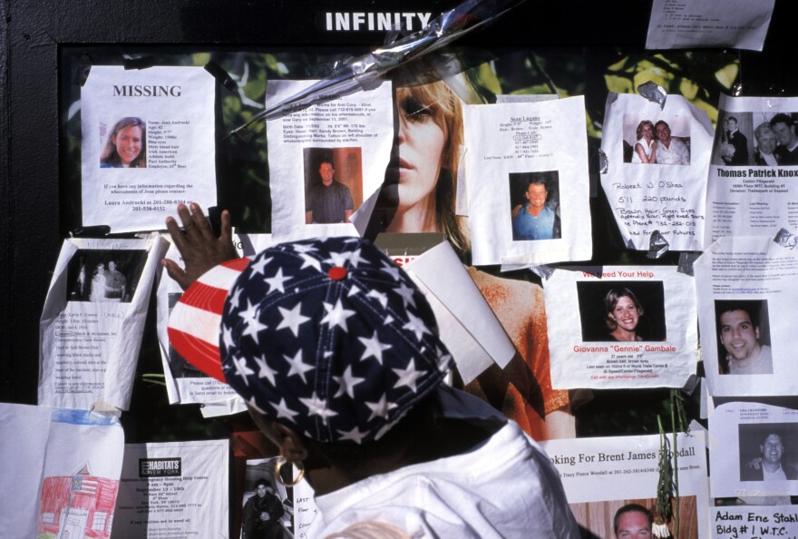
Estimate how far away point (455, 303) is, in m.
1.384
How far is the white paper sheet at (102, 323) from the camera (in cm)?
138.0
